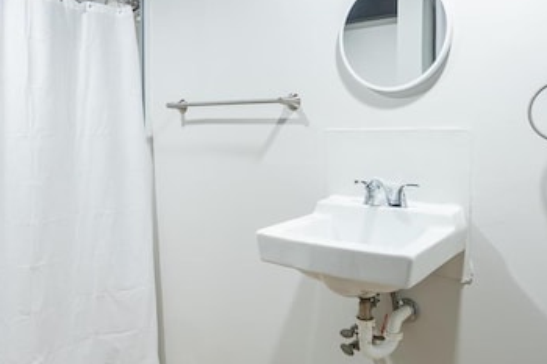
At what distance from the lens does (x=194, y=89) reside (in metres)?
2.05

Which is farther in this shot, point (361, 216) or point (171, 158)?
point (171, 158)

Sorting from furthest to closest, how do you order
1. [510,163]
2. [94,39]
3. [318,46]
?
[94,39], [318,46], [510,163]

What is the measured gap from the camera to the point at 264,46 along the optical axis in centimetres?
181

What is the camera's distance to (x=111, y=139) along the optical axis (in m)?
2.10

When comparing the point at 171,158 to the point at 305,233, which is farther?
the point at 171,158

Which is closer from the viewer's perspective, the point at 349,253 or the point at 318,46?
the point at 349,253

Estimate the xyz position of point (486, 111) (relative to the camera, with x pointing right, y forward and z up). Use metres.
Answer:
(0.62, 1.39, 0.21)

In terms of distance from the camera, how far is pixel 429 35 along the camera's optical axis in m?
1.46

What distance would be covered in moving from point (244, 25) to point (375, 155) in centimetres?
74

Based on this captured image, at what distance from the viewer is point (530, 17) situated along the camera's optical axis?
4.27 ft

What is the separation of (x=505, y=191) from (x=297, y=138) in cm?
72

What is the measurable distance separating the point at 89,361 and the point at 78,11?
1.46m

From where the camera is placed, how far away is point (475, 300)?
4.81 feet

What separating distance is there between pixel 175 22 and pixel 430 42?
1.13 m

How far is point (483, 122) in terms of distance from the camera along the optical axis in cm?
140

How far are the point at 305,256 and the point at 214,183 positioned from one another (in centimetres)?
88

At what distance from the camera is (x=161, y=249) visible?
88.8 inches

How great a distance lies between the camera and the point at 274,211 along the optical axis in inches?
73.3

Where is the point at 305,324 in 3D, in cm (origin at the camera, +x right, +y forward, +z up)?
(12, 182, -52)

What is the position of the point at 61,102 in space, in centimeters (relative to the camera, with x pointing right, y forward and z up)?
(-85, 195, 33)

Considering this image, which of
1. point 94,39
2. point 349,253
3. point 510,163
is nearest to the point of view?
point 349,253

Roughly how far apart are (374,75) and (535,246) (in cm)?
69
